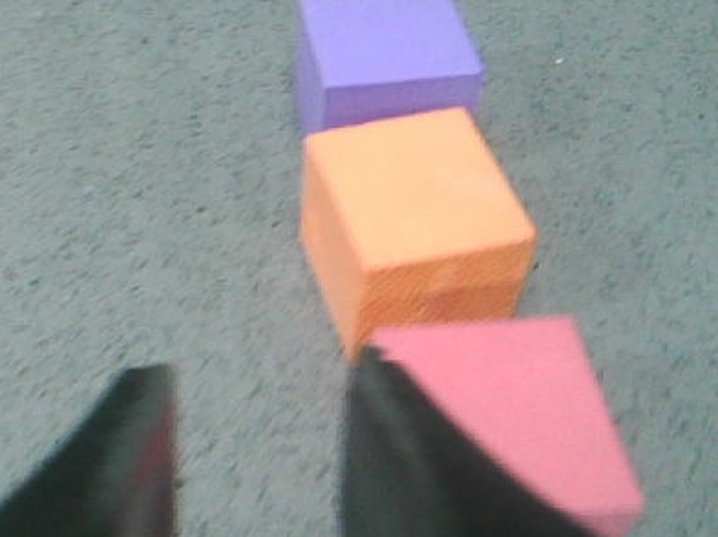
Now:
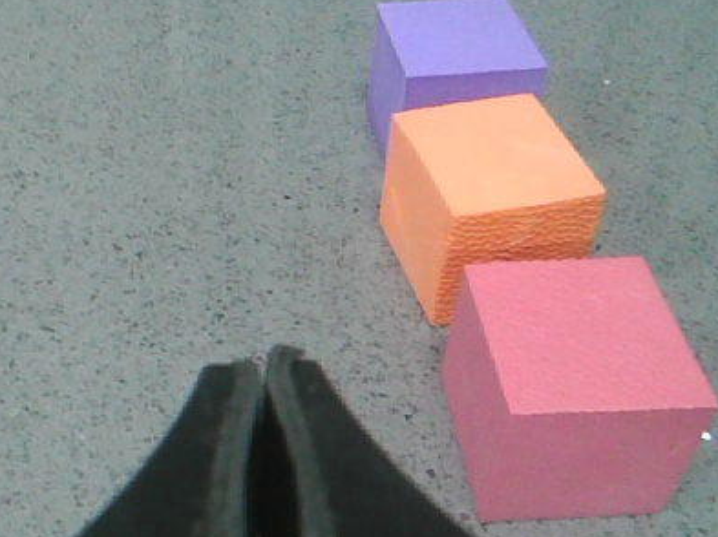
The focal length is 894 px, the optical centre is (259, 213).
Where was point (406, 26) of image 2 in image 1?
[329, 20]
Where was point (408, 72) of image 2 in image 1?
[327, 80]
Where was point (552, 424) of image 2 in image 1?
hidden
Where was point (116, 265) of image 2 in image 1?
[7, 296]
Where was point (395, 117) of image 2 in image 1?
[309, 141]
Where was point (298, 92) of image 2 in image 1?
[220, 77]
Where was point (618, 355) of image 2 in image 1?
[535, 448]
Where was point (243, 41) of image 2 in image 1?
[163, 13]
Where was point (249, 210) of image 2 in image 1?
[158, 226]
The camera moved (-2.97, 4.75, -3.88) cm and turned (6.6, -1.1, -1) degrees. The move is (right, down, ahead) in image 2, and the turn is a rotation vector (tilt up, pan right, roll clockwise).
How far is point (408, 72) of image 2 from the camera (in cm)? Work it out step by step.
Same point in image 1: (327, 80)
Lens distortion: small
Corrected for the turn = (327, 80) rotated by (-6.6, 1.1, 1) degrees = (345, 185)
Shift in y = 185 - 72 = 113 px
Pixels from centre = 185 - 213 = -28 px
Depth = (focal length × move down - pixels from centre × move ahead) / shift = (894 × 4.75 - (-28) × (-3.88)) / 113 = (4246.5 - 108.64) / 113 = 4137.86 / 113 = 36.6 cm
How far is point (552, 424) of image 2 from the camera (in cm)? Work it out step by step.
Same point in image 1: hidden, so can't triangulate
Depth ≈ 25.4 cm
